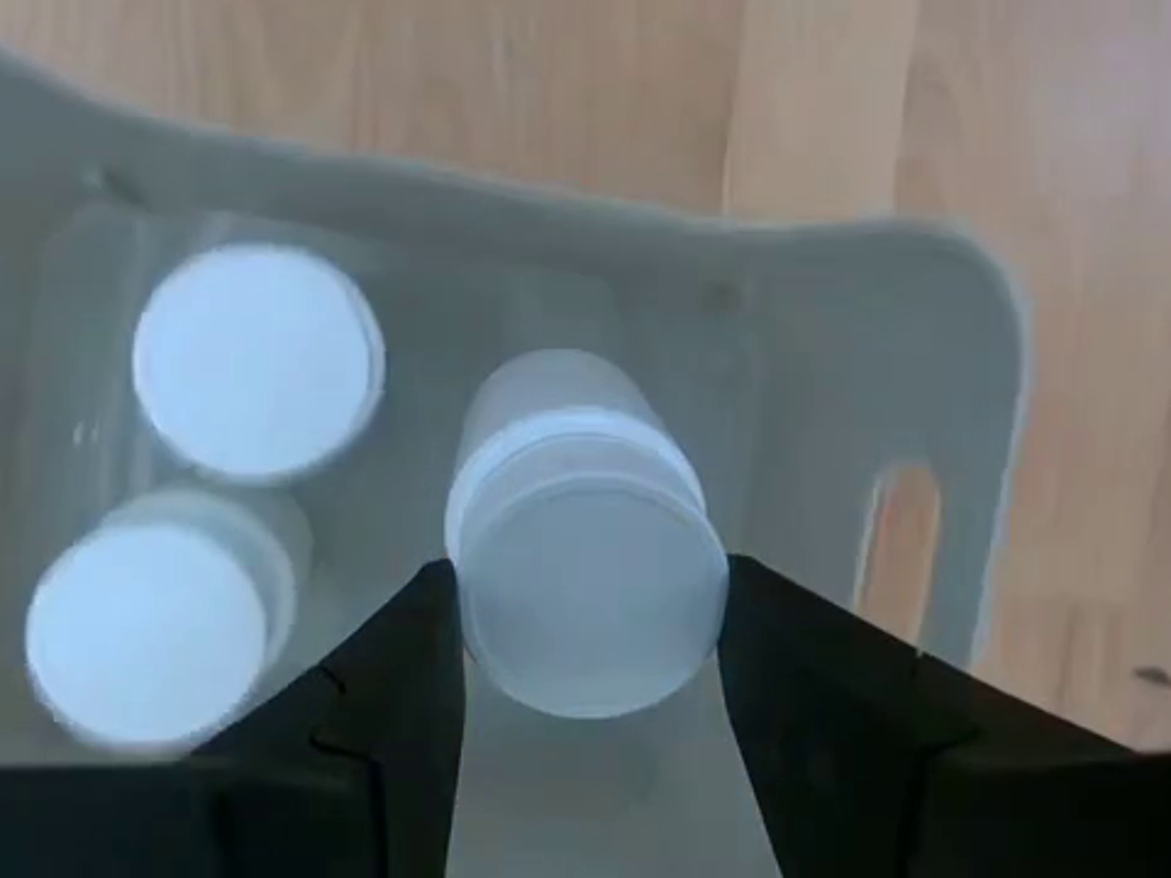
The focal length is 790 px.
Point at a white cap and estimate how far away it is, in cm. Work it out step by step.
Pixel: (254, 337)
Opposite edges: (147, 416), (368, 306)
Size in the image = √((368 − 147)² + (416 − 306)²) = 247 px
Physical size ≈ 3.7 cm
Depth = focal length × physical size / size in the image = 790 × 3.7 / 247 = 11.8 cm
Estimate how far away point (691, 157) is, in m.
0.20
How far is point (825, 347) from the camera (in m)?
0.18
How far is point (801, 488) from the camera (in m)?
0.19
